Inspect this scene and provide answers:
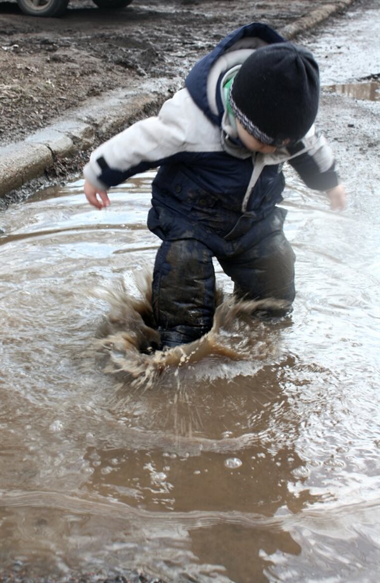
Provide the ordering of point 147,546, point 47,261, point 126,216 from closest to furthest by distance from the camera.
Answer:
point 147,546 → point 47,261 → point 126,216

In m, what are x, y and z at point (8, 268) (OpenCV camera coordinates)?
(-0.83, -0.11, 3.09)

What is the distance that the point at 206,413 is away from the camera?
219cm

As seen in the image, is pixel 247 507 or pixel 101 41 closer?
pixel 247 507

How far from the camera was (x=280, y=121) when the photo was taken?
2102mm

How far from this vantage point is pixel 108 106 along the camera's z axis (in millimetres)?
5082

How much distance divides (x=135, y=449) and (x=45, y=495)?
308 millimetres

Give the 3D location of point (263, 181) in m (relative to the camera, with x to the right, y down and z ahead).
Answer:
(0.27, -0.40, 2.46)

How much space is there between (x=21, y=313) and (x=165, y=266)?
0.65m

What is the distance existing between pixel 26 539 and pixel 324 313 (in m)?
1.60

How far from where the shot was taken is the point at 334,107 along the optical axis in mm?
6191

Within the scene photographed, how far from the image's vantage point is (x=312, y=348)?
257 centimetres

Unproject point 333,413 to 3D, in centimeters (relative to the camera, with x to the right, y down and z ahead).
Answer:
(46, 39, 216)

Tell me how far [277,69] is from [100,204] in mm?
776

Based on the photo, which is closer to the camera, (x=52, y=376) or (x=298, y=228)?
(x=52, y=376)

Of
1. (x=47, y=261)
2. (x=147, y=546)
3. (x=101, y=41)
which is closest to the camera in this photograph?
(x=147, y=546)

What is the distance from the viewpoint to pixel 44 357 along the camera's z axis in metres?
2.45

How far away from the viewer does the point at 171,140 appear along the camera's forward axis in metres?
2.27

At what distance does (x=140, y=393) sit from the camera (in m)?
2.29

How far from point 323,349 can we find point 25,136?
266 cm

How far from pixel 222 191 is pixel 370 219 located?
1.55m

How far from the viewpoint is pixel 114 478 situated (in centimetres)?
185

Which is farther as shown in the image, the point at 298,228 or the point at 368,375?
the point at 298,228
